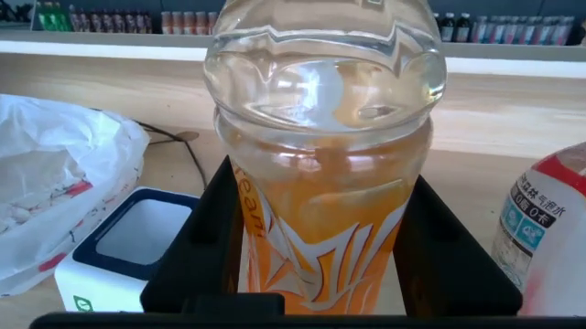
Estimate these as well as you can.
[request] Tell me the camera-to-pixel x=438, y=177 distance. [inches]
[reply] I'd estimate 18.1in.
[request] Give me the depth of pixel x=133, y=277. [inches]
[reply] The camera is 9.0in from pixel x=133, y=277.
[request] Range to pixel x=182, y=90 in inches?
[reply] Maybe 23.1in.
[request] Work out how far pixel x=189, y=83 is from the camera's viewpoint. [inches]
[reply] 22.7in, roughly.
